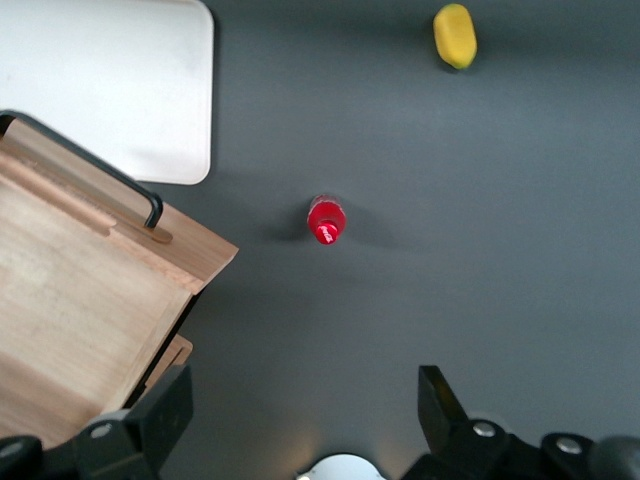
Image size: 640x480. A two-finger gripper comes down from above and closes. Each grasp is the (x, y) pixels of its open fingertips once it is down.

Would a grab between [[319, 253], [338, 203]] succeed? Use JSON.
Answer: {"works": true}

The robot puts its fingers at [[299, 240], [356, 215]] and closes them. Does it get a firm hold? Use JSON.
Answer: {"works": true}

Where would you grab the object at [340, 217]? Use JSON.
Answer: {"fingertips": [[298, 231], [356, 217]]}

